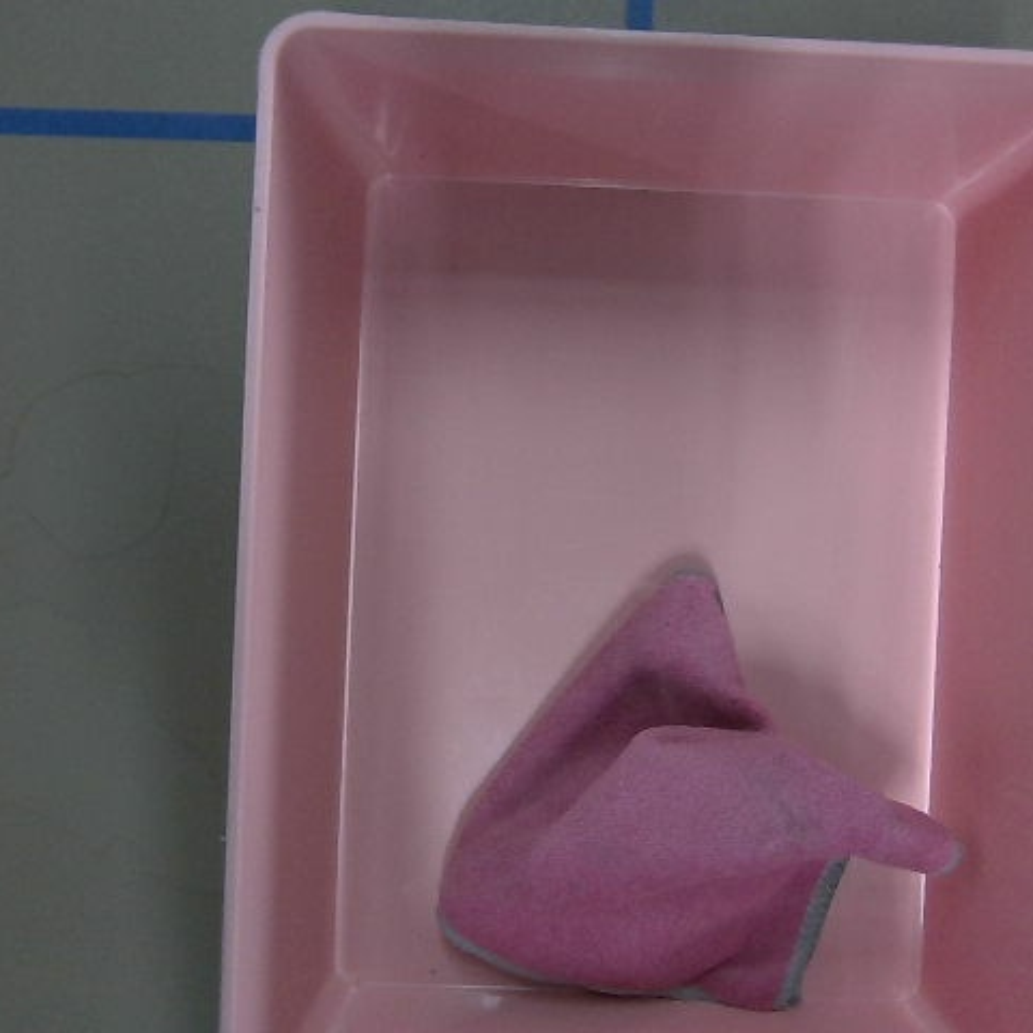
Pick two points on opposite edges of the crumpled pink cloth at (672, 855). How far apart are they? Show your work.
Actual span ≈ 14.3 cm
Opposite edges: (536, 710), (799, 991)
Span in pixels = √((799 - 536)² + (991 - 710)²) = 385 px
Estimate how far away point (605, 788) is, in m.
0.33
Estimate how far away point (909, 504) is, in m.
0.38
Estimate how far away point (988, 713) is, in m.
0.34
